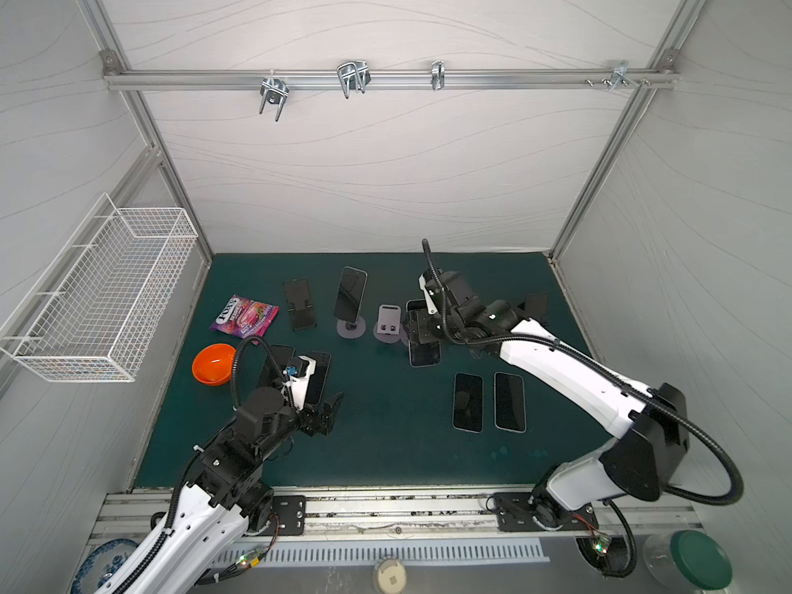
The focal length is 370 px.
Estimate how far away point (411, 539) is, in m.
0.73
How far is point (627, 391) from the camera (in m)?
0.45
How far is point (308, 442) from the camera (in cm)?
69.2
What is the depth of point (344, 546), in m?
0.72
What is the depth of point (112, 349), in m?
0.55
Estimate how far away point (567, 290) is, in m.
1.22
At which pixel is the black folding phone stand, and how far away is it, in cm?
(298, 292), 102.2 cm
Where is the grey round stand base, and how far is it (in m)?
(347, 329), 1.054 m
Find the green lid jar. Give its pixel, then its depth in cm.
(686, 560), 61.9 cm
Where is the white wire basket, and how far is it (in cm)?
(106, 294), 72.4 cm
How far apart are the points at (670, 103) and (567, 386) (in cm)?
75.7
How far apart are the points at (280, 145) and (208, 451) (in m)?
0.74
